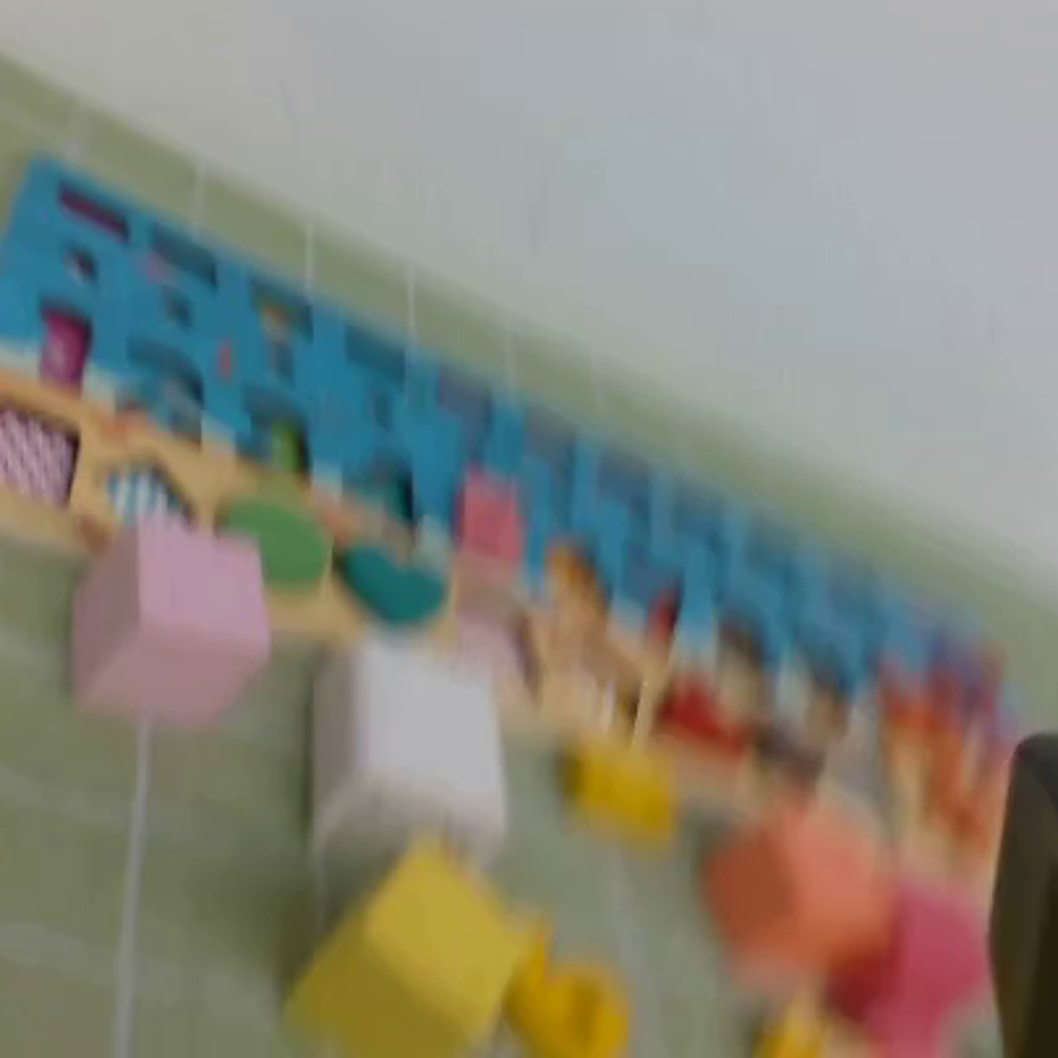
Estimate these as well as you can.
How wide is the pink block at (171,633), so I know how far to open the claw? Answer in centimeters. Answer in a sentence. Edge to edge, the pink block at (171,633) spans 4.7 cm.
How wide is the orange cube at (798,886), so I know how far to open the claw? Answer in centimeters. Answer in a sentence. Edge to edge, the orange cube at (798,886) spans 5.4 cm.
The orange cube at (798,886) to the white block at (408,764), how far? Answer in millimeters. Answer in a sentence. The actual distance between the orange cube at (798,886) and the white block at (408,764) is close to 112 mm.
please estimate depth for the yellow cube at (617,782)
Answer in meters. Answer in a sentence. Seen from the camera, the yellow cube at (617,782) lies at a depth of 0.458 m.
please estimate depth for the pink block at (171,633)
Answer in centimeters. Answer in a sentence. The pink block at (171,633) is at a depth of 36.8 cm.
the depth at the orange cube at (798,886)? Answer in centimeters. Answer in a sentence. From where the picture was taken, the orange cube at (798,886) is about 42.5 cm away.
